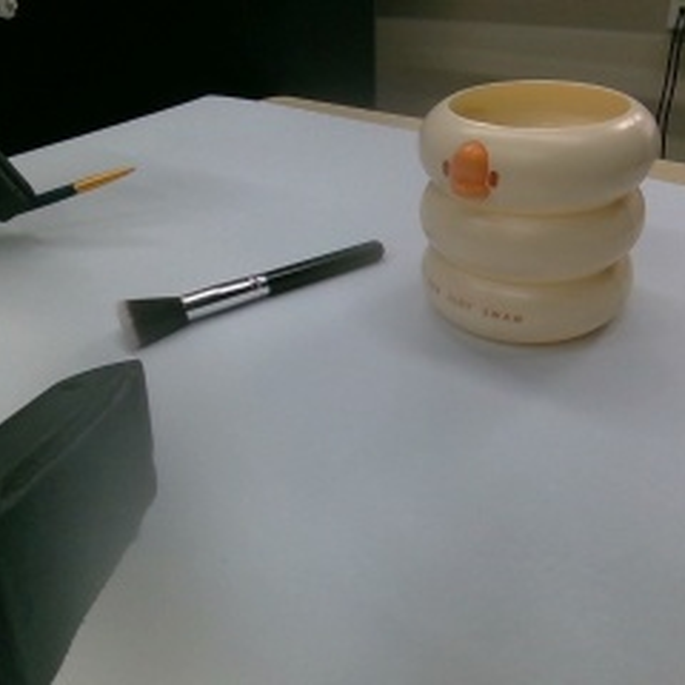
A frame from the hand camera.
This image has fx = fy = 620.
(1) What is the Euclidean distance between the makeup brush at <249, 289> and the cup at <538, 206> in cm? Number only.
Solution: 15.9
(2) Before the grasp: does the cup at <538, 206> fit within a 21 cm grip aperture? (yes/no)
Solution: Yes.
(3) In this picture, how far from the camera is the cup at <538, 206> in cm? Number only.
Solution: 24.5
